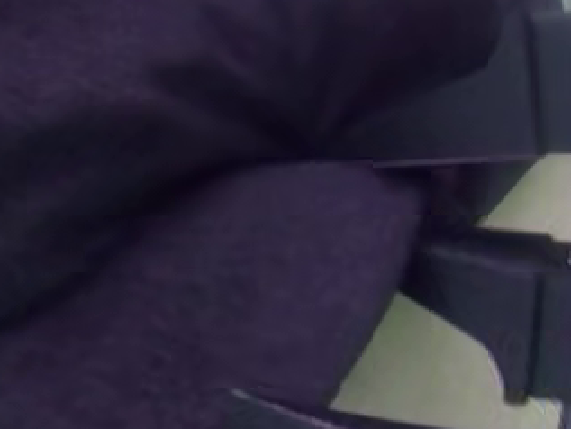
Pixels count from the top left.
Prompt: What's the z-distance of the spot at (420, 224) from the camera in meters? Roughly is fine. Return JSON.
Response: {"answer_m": 0.16}

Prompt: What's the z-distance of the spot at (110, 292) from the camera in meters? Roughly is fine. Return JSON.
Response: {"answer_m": 0.13}

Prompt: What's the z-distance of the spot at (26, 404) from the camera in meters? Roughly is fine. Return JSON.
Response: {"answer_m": 0.12}

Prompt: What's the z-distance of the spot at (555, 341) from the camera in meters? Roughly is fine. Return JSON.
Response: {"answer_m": 0.14}

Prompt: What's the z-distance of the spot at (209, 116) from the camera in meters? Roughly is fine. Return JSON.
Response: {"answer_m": 0.14}

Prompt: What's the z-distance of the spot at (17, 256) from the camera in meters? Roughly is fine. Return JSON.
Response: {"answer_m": 0.12}

